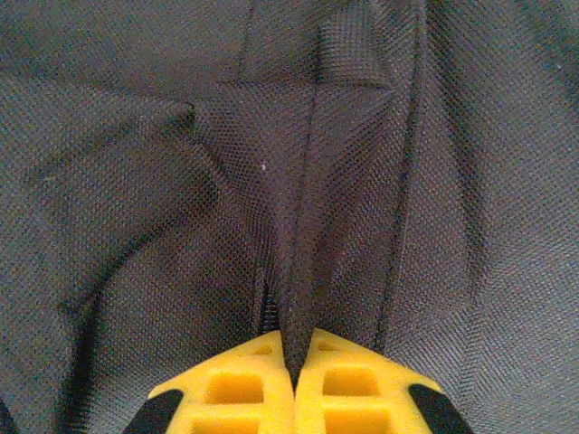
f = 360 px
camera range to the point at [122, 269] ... 0.096 m
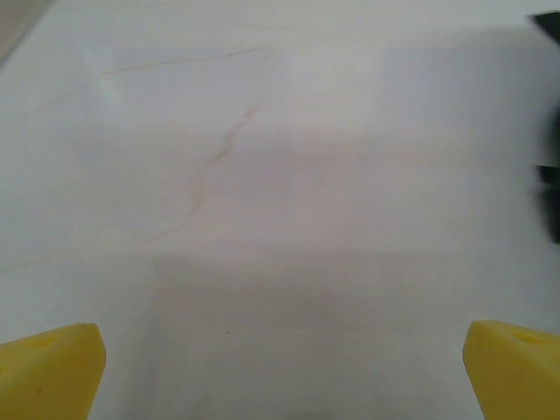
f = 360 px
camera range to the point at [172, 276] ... 0.175 m
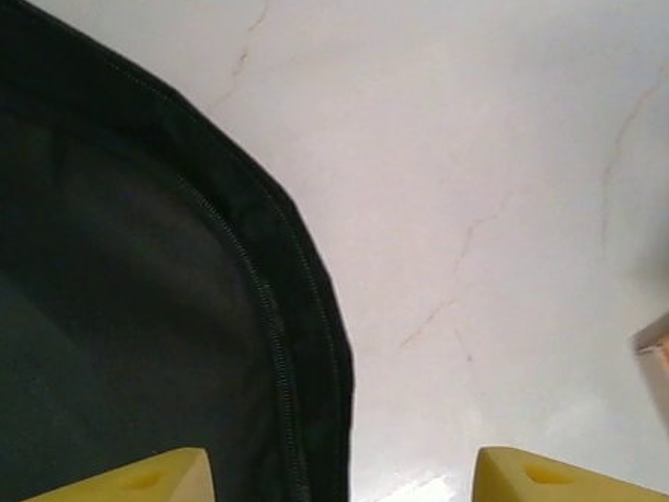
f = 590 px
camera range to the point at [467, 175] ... 0.364 m
